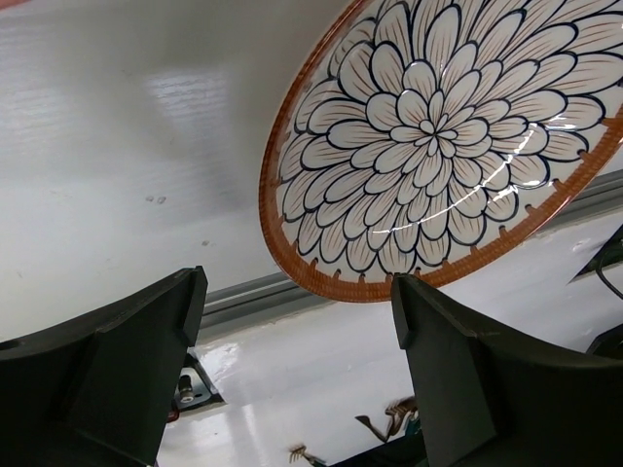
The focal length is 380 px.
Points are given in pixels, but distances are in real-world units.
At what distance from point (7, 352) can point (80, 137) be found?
0.11m

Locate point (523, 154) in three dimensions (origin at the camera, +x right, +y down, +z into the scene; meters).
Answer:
(0.128, -0.050, 0.230)

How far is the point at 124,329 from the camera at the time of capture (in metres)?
0.09

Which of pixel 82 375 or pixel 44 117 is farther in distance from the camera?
pixel 44 117

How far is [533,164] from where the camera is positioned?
23.1 cm

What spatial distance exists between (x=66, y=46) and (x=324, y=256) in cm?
14.6

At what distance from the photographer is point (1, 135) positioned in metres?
0.14

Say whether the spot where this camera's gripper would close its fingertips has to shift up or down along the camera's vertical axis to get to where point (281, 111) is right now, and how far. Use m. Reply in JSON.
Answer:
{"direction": "up", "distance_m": 0.058}

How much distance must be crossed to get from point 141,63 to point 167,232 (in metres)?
0.09

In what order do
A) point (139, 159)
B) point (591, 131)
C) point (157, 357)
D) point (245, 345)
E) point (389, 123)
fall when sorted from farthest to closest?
point (245, 345) → point (591, 131) → point (389, 123) → point (139, 159) → point (157, 357)

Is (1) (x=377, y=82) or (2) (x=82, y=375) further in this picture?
(1) (x=377, y=82)

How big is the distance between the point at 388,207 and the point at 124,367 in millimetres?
171

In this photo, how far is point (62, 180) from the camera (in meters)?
0.16

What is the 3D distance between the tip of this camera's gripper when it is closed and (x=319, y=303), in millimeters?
141

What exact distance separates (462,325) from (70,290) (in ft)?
0.66

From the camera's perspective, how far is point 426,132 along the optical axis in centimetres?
19.7

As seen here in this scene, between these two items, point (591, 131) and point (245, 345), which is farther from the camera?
point (245, 345)

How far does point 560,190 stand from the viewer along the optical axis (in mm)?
231

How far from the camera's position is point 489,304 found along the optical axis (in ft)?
1.31

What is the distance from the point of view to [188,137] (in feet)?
0.54

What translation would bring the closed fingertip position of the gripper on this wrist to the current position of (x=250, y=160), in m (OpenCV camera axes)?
(-0.023, -0.053, 0.034)

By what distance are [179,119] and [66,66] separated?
0.136 ft

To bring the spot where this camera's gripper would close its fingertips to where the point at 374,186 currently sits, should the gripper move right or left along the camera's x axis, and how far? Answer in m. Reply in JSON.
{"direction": "right", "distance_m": 0.041}

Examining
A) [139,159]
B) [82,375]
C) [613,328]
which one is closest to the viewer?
[82,375]

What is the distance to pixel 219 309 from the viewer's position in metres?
0.26

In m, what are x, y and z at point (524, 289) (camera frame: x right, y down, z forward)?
(0.228, 0.056, 0.407)

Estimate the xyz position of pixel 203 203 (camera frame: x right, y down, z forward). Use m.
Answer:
(-0.054, -0.017, 0.193)
